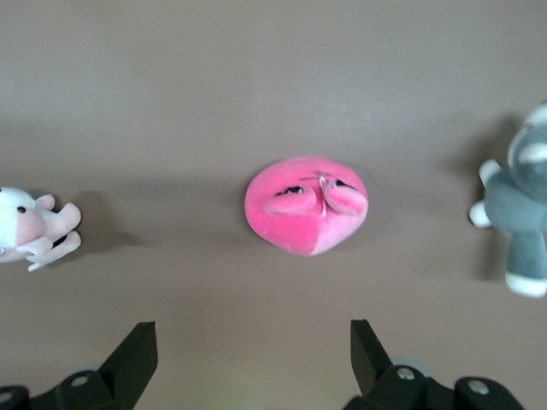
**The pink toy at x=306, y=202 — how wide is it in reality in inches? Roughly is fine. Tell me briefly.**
Around 7 in across.

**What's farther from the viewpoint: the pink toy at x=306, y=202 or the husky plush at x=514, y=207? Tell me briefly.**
I'd go with the husky plush.

